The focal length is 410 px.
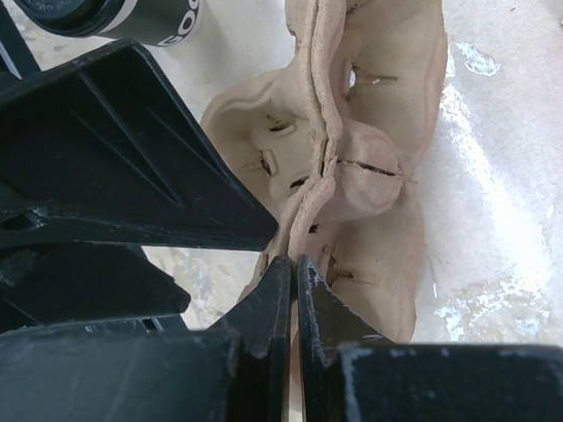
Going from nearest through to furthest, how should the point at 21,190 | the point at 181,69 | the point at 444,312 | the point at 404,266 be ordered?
the point at 21,190 → the point at 404,266 → the point at 444,312 → the point at 181,69

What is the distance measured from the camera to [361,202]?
177mm

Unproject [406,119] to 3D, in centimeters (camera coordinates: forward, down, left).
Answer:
(19.9, -4.6, -6.2)

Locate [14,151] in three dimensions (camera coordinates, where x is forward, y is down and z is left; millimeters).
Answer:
(108, -16, 70)

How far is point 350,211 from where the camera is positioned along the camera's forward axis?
0.588 feet

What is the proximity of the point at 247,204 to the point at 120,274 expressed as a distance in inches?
3.75

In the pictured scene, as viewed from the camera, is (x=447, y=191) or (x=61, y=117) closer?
(x=61, y=117)

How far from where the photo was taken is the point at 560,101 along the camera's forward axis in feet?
0.859

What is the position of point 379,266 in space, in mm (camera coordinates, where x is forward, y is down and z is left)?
(211, 29, -52)

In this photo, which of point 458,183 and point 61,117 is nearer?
point 61,117

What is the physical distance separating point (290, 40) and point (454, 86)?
0.419ft

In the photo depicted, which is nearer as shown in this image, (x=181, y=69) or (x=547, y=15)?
(x=547, y=15)

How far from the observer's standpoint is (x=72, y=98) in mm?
118

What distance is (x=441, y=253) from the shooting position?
0.305m

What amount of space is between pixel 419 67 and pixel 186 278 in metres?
0.282

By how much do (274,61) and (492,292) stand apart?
0.245 meters

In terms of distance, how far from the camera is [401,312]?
20.9cm

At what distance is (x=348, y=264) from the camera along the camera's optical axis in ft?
0.695

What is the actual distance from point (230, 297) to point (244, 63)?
205 millimetres

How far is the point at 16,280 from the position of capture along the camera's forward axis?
180 millimetres

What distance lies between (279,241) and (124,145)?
64 millimetres

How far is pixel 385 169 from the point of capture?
181 millimetres

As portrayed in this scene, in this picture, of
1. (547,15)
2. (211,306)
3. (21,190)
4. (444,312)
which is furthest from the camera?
(211,306)
